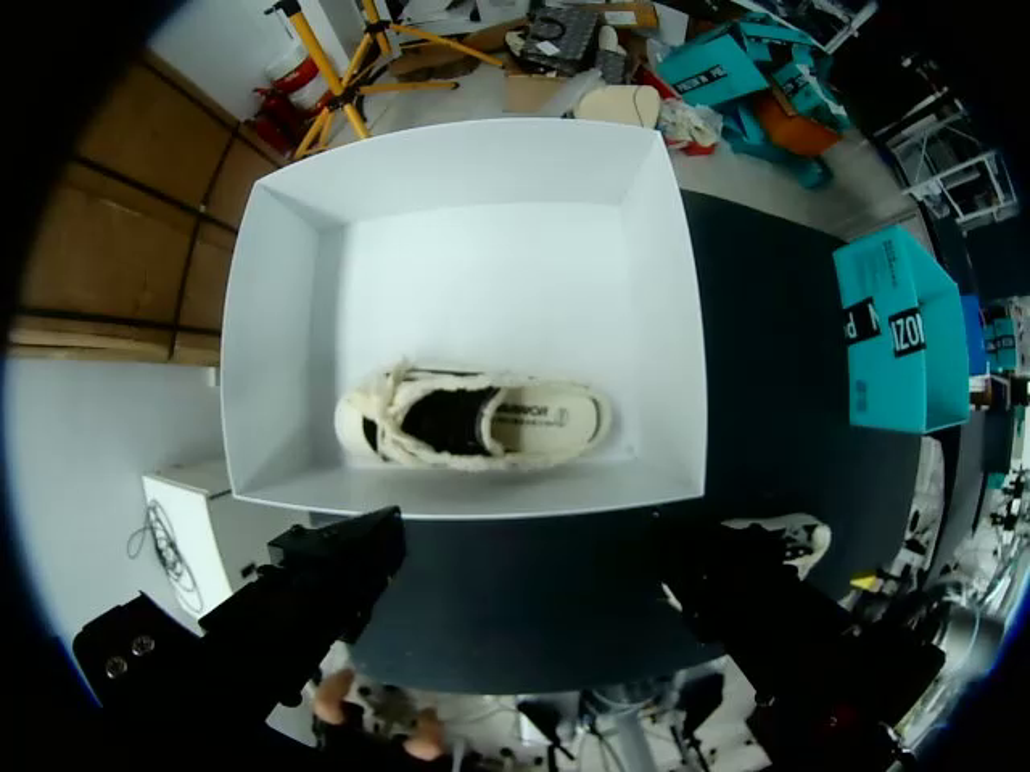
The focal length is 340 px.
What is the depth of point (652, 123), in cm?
90.6
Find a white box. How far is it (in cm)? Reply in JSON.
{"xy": [520, 245], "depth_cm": 33.9}
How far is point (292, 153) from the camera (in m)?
0.872
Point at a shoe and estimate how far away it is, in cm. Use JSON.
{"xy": [416, 417], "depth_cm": 28.2}
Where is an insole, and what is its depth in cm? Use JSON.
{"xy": [538, 418], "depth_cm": 31.3}
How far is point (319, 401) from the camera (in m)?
0.338
